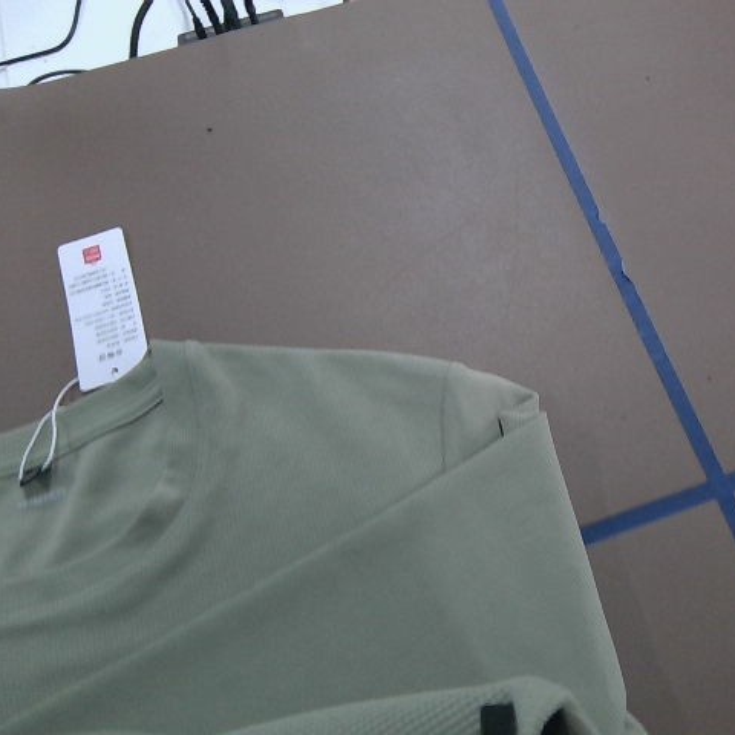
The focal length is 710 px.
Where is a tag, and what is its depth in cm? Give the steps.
Location: (98, 282)
Endpoints: (69, 314), (139, 303)
Span in the image = √((139 − 69)² + (314 − 303)²) = 71 px
Physical span ≈ 3.9 cm
Depth = focal length × physical span / span in the image = 710 × 3.9 / 71 = 39.0 cm
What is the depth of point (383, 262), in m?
0.41
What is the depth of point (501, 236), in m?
0.42
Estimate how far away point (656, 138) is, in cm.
45.2
